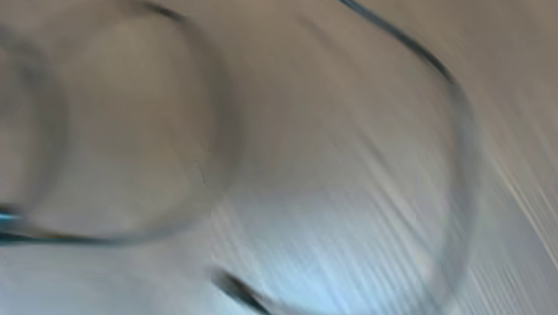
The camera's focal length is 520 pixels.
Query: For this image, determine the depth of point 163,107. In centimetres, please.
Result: around 39.0 centimetres
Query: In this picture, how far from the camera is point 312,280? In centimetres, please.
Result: around 39.1 centimetres
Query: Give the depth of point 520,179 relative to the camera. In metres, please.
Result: around 0.410 metres
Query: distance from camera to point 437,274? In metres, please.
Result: around 0.399 metres
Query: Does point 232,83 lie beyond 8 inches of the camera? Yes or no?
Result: yes
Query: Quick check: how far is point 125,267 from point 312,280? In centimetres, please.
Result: around 13.7 centimetres
